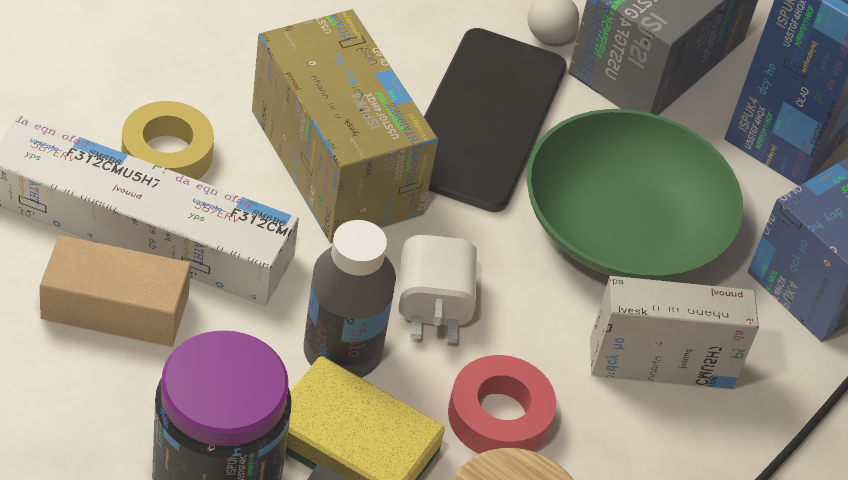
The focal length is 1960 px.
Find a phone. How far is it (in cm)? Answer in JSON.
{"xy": [489, 116], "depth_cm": 130.5}
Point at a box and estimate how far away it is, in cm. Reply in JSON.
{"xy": [114, 290], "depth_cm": 114.1}
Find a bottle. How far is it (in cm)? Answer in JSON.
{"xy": [351, 299], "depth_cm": 110.6}
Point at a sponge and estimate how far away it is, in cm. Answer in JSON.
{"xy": [358, 427], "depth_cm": 111.1}
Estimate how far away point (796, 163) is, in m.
1.30
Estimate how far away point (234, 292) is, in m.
1.19
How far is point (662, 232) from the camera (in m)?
1.26
